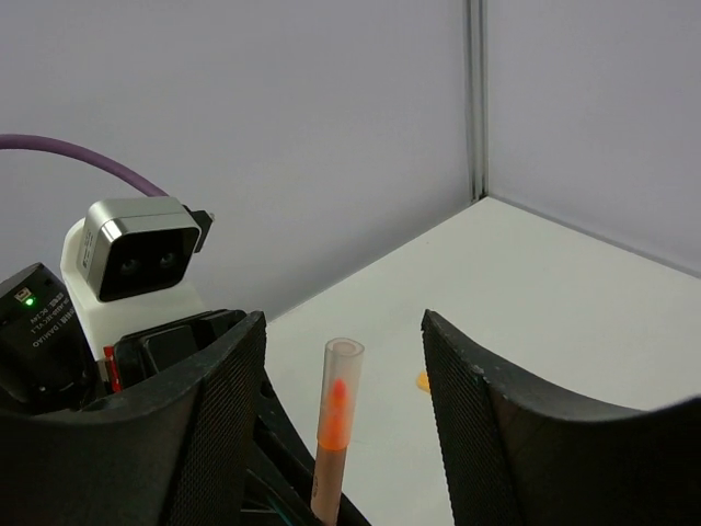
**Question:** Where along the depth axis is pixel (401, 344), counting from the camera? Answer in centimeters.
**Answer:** Looks like 62.7 centimeters.

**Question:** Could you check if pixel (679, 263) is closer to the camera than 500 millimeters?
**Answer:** no

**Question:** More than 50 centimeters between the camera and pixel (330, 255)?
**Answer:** yes

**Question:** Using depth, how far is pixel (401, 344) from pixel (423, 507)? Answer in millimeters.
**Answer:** Somewhere around 229 millimeters.

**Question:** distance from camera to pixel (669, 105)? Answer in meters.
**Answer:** About 0.573 meters from the camera.

